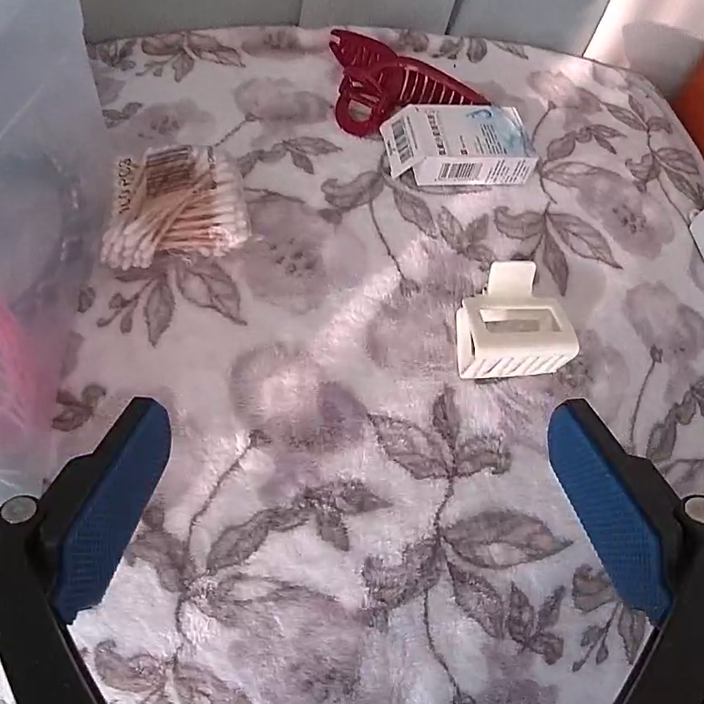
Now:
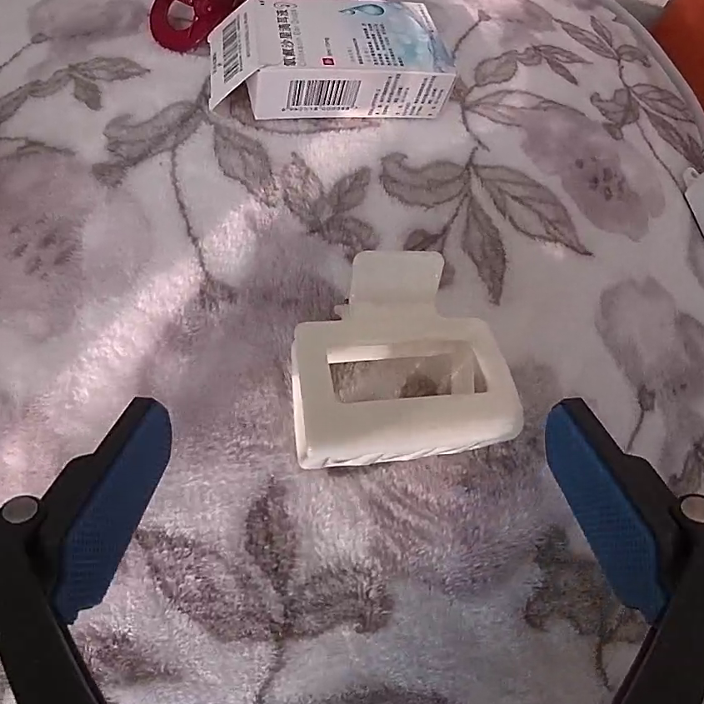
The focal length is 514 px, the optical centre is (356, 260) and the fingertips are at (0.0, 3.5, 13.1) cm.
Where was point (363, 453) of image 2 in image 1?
[499, 362]
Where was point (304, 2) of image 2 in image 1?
[442, 109]
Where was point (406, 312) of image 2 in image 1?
[516, 294]
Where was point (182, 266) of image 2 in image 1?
[388, 271]
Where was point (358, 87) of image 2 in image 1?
[480, 167]
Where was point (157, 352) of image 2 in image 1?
[378, 318]
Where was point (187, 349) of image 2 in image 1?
[395, 316]
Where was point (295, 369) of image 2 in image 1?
[458, 324]
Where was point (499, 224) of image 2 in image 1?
[564, 249]
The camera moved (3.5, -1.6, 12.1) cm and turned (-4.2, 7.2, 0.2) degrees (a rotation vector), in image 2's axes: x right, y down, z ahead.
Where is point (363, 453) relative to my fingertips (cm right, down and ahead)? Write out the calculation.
Same point in image 1: (499, 362)
Lens distortion: small
Corrected for the turn = (499, 362) rotated by (4.2, -7.2, -0.2) degrees = (430, 321)
Disparity in y = 321 - 453 = -132 px
Pixels from centre = 321 - 260 = 61 px
Depth = (focal length × move down - pixels from centre × move ahead) / disparity = (514 × (-1.6) - 61 × 12.1) / (-132) = (-822.4 - 738.1) / (-132) = -1560.5 / (-132) = 11.8 cm
Right of the camera ≈ 0.2 cm
Down from the camera ≈ 4.7 cm
Offset = (right, down, depth) - fingertips = (0.2, 4.7, 11.8) - (0.0, 3.5, 13.1) = (0.2, 1.2, -1.3) cm
Is that point where the fingertips would close? yes
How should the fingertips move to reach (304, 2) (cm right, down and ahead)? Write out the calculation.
Same point in image 1: (442, 109)
Lens distortion: too large to triangulate
Depth by eye ≈ 18.2 cm
Right of the camera ≈ -2.0 cm
Down from the camera ≈ -10.1 cm
Offset = (right, down, depth) - fingertips = (-2.0, -10.1, 18.2) - (0.0, 3.5, 13.1) = (-2.0, -13.6, 5.1) cm
Is that point where the fingertips would close? no
